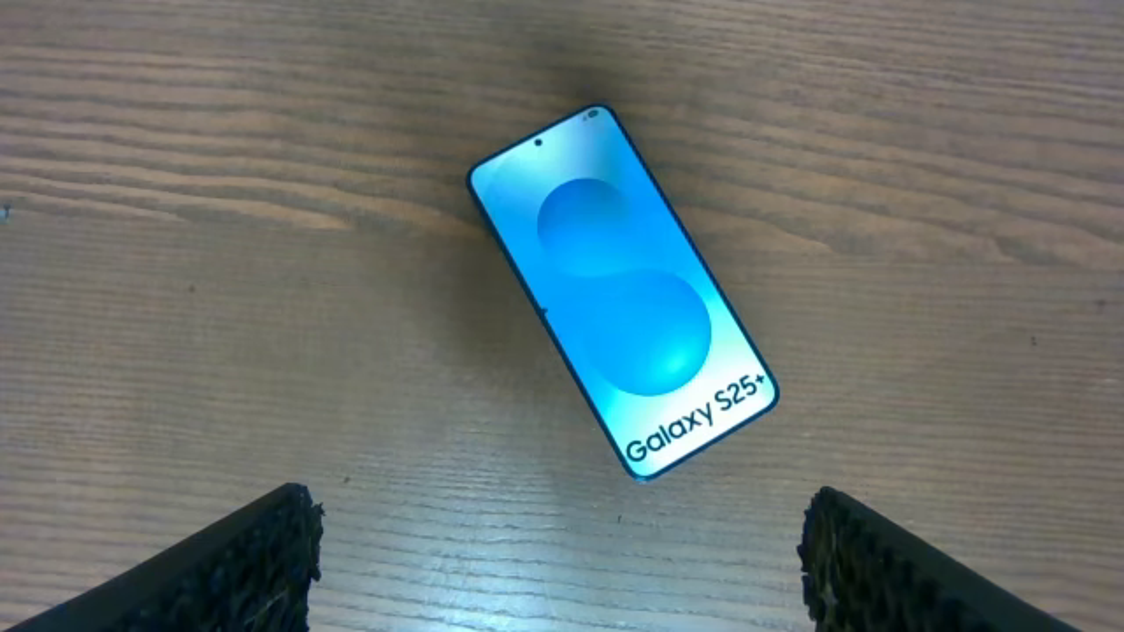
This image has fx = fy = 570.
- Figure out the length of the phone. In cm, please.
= 16
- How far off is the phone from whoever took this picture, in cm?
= 25
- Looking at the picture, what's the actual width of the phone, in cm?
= 7
